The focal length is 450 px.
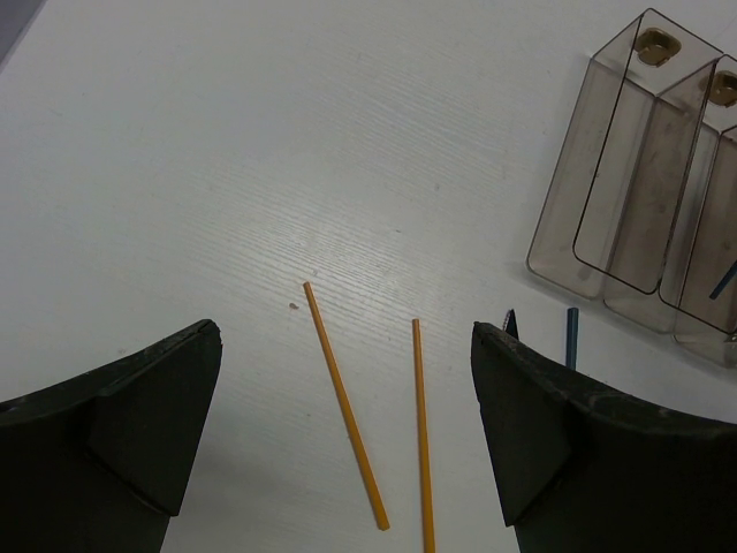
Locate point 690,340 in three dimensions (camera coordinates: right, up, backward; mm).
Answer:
(301, -54, -408)

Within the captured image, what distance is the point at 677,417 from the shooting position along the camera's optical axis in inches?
2.87

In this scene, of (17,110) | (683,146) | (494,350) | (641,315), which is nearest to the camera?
(494,350)

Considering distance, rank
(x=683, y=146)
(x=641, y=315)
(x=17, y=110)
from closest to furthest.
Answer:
(x=17, y=110), (x=641, y=315), (x=683, y=146)

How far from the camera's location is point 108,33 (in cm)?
33.6

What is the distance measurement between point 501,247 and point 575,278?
0.074 metres

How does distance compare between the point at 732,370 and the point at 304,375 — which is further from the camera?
the point at 732,370

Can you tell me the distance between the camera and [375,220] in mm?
358

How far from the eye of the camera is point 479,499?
345mm

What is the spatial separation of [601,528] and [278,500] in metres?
0.285

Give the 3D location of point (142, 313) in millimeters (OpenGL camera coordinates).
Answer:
(-152, -23, -313)

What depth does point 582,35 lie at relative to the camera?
427mm

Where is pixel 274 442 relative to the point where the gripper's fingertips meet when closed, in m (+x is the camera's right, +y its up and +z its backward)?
(-0.055, -0.098, -0.170)

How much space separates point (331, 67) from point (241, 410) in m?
0.277

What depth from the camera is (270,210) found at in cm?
34.2

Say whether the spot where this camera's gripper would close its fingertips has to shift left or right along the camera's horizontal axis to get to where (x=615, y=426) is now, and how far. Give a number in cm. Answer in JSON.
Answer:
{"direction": "right", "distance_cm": 4.2}

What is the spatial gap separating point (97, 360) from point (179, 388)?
230 millimetres

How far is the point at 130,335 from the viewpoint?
0.310 metres

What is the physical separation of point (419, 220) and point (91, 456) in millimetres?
313

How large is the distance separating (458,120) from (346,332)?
206mm

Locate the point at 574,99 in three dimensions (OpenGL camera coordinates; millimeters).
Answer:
(199, 168, -415)

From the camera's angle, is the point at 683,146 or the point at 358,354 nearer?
the point at 358,354

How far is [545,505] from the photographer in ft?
0.292

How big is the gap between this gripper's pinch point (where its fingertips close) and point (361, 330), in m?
0.195

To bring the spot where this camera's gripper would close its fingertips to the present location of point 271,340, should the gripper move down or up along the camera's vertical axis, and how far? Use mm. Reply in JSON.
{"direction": "down", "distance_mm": 26}

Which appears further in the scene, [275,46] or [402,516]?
[275,46]

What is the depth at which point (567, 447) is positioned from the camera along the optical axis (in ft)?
0.260
